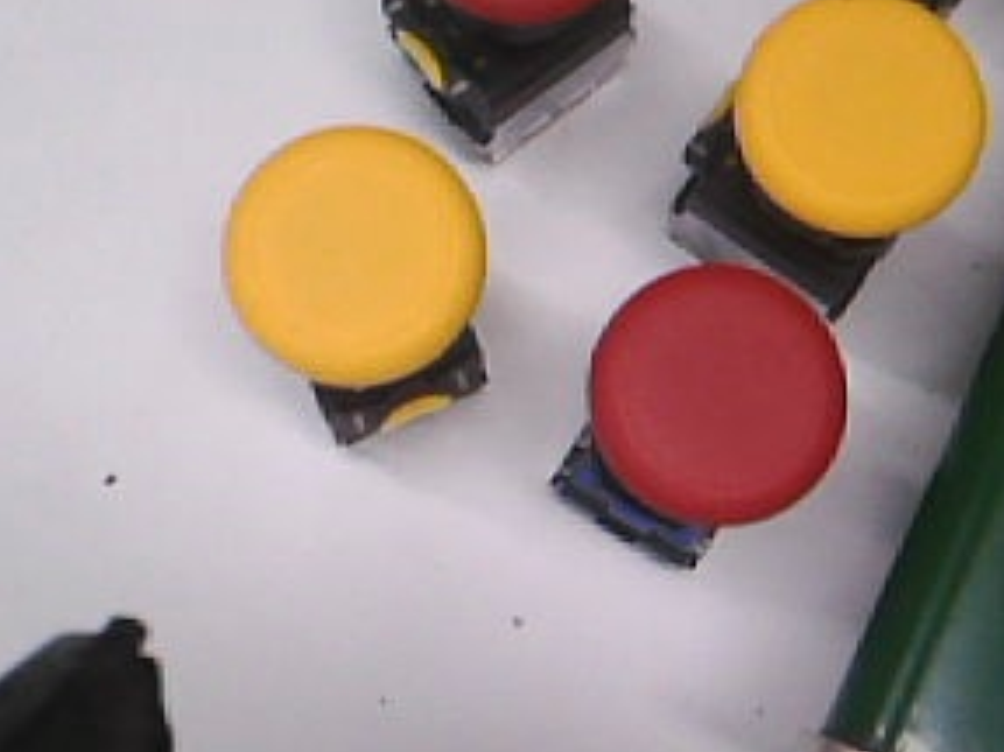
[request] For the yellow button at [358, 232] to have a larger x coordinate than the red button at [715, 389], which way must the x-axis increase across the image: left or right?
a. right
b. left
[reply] b
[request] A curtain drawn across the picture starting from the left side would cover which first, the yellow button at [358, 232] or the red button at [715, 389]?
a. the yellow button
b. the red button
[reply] a
